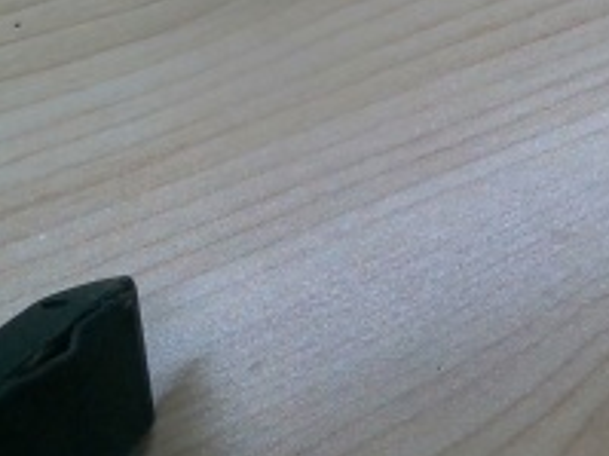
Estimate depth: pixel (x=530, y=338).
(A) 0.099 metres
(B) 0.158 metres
(A)
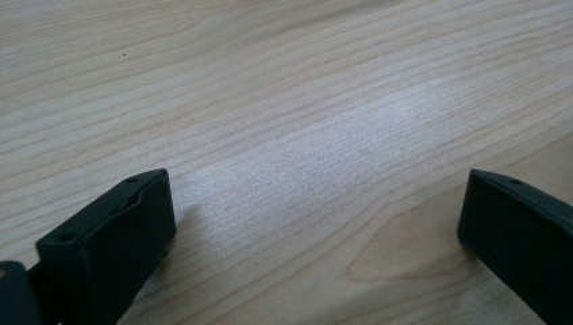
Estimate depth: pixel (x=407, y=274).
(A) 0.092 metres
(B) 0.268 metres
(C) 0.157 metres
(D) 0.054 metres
(A)
